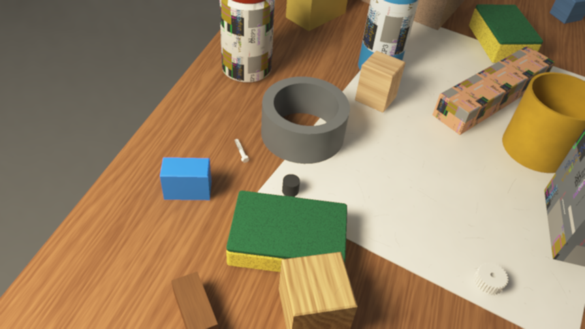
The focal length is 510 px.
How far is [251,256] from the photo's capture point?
480 millimetres

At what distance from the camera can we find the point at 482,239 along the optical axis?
0.54m

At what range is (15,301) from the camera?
1.505 feet

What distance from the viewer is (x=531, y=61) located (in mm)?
709

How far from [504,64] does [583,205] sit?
274 mm

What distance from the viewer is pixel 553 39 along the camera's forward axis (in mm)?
824

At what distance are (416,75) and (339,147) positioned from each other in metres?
0.20

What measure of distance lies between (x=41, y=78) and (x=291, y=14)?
1266 mm

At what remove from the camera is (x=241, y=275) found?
492 millimetres

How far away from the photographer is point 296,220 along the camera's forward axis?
1.646 feet

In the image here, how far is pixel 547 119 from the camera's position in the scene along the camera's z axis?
56.7 centimetres

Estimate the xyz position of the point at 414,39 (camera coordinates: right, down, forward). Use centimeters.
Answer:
(18.8, -19.2, 79.3)

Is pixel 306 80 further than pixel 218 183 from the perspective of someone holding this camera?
Yes

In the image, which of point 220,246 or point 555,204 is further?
point 555,204

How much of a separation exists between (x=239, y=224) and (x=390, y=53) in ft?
1.09

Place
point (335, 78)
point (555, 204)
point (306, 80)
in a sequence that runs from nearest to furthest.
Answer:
point (555, 204), point (306, 80), point (335, 78)

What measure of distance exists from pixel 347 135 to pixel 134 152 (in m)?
0.25

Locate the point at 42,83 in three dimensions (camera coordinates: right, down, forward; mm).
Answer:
(-834, -272, 1720)

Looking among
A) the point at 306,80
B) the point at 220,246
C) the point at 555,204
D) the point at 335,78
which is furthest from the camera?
the point at 335,78

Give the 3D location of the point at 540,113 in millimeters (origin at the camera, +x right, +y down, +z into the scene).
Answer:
(275, -57, 571)

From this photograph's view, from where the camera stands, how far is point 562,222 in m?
0.53

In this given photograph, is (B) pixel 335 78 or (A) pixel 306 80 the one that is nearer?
(A) pixel 306 80

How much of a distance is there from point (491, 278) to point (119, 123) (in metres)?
1.36
